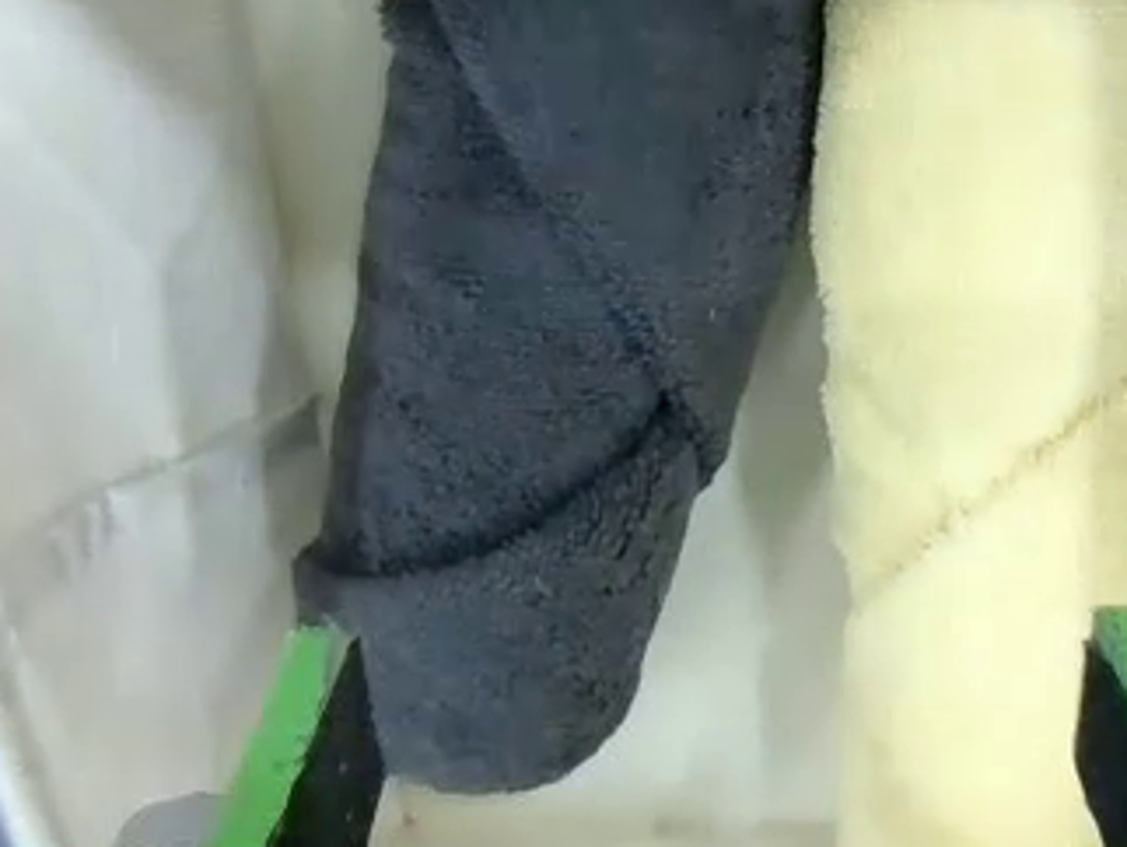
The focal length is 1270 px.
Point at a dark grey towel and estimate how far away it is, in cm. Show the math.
Position in the image: (572, 243)
Opposite edges: (361, 254), (759, 311)
Span in the image = sqrt((759 - 361)**2 + (311 - 254)**2) = 402 px
Real span ~ 7.5 cm
Distance from the camera = focal length * real span / span in the image = 1270 * 7.5 / 402 = 23.7 cm
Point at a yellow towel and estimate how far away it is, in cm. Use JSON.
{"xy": [1044, 418], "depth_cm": 20.9}
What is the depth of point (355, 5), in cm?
27.0
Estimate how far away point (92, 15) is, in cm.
20.9
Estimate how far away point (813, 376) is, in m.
0.29
